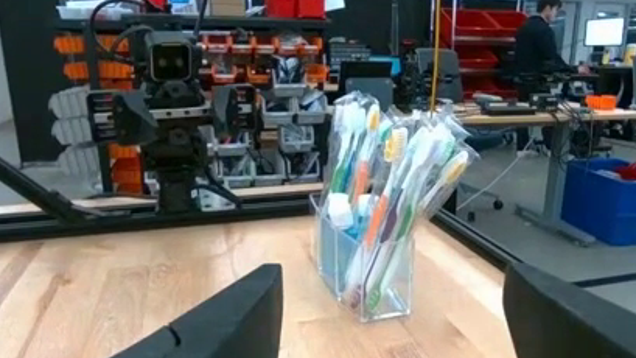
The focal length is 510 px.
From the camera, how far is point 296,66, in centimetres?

It's roughly 233.1 centimetres from the lens.

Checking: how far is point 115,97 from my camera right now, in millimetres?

The depth is 536 millimetres.

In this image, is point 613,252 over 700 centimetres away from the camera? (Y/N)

N

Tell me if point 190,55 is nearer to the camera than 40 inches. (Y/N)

Y

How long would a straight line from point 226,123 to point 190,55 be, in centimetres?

Best guess: 9.9 centimetres.

